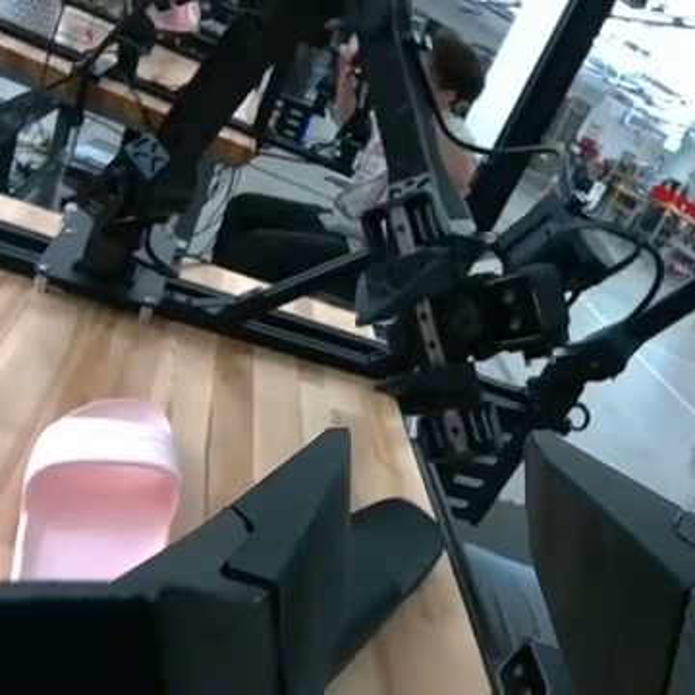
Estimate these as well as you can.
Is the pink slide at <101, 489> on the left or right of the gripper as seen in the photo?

The pink slide at <101, 489> lies to the gripper's left.

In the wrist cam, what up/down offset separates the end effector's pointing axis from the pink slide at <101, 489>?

The gripper's vertical error to the pink slide at <101, 489>, expressed in its own frame, is 182 mm down.

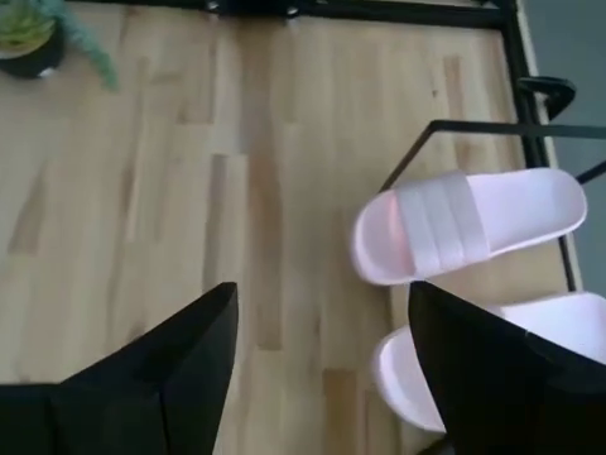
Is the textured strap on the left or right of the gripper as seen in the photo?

The textured strap lies to the gripper's right.

